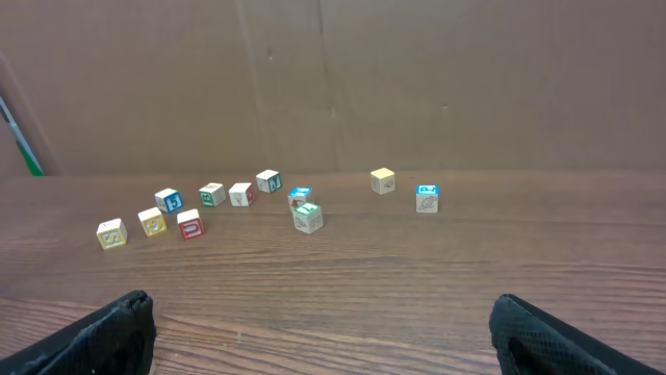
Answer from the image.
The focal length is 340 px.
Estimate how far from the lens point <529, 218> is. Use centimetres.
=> 43.9 centimetres
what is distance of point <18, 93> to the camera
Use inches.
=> 32.5 inches
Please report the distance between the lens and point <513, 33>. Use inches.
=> 19.2 inches
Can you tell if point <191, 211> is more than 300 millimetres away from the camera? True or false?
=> true
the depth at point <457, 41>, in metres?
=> 0.509 metres
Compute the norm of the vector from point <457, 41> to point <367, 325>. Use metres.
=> 0.430 metres
